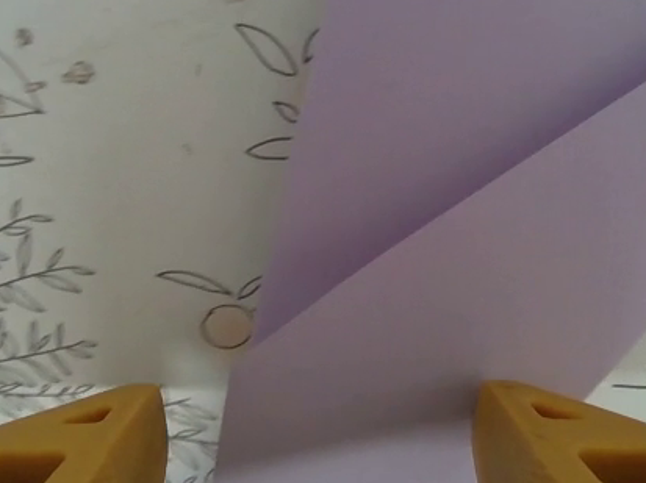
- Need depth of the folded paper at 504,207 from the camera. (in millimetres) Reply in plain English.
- The camera sees the folded paper at 504,207 at a depth of 90 mm.
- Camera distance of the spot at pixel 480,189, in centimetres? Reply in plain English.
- The camera sees the spot at pixel 480,189 at a depth of 8.9 cm.
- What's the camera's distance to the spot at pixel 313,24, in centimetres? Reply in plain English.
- Seen from the camera, the spot at pixel 313,24 lies at a depth of 8.6 cm.
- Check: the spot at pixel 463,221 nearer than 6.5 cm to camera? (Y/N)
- N
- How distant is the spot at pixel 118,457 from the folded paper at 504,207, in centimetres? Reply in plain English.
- The folded paper at 504,207 and the spot at pixel 118,457 are 6.2 cm apart.
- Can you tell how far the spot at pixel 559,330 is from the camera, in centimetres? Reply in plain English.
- Looking through the camera, the spot at pixel 559,330 is about 9.8 cm away.
